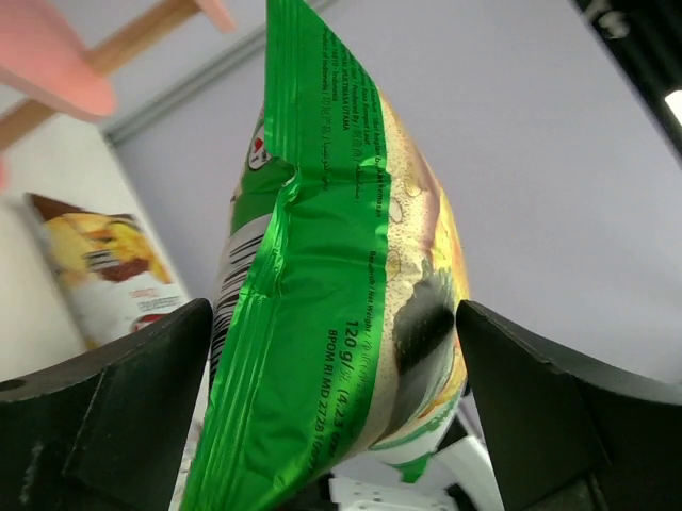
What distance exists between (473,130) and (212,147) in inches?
21.27

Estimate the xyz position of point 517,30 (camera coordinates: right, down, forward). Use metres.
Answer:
(0.335, -0.440, 0.789)

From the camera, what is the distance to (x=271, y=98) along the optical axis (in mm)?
123

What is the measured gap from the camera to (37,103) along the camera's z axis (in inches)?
18.53

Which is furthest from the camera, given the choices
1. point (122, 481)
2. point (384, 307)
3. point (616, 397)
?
point (384, 307)

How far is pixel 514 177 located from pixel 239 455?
2.650 ft

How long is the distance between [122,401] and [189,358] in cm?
4.0

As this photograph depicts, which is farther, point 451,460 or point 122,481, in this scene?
point 451,460

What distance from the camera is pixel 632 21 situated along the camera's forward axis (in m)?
2.20

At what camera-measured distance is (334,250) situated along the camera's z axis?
0.12 m

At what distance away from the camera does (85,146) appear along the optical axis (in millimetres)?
766

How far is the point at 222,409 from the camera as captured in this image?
0.10 m

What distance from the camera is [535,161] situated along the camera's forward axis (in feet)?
2.58

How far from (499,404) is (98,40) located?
0.82m

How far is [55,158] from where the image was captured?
0.66m

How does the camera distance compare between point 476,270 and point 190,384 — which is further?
point 476,270

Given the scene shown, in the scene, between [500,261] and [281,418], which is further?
[500,261]

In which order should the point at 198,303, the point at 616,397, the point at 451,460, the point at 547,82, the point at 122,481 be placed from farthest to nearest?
the point at 547,82 > the point at 451,460 > the point at 198,303 > the point at 122,481 > the point at 616,397

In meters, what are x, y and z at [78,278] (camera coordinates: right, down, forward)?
(-0.325, 0.023, 0.506)

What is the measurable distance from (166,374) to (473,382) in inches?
3.70

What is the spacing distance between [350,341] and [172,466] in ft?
0.20

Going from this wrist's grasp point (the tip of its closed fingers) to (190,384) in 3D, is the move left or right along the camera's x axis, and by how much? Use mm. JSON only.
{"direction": "left", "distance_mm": 45}

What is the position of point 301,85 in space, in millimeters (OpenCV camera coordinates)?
(-12, -52, 124)

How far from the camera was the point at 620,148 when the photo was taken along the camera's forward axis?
2.530 ft

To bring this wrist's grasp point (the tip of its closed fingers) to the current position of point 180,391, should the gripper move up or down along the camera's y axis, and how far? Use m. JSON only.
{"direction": "down", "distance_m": 0.019}

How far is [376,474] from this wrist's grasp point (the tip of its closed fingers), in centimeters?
79.3

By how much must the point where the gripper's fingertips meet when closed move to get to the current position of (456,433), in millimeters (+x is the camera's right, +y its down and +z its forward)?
(133, 182, 327)
